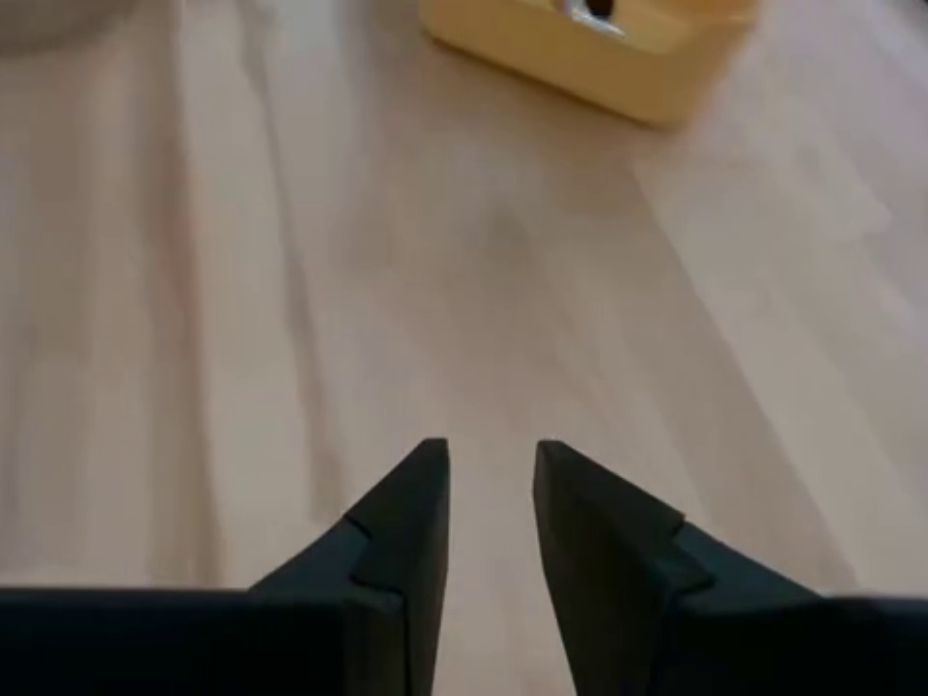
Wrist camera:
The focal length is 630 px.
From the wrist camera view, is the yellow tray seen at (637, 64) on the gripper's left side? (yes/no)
no
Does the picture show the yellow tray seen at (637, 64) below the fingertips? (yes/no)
No.
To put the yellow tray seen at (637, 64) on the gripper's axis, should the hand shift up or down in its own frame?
In the end effector's frame, the vertical direction toward the yellow tray seen at (637, 64) is up.
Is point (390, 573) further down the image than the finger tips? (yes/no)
Yes.
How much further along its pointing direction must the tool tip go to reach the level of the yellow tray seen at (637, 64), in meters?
Counting only the direction the gripper points, the yellow tray seen at (637, 64) is ahead of the jaw tips by 0.27 meters.
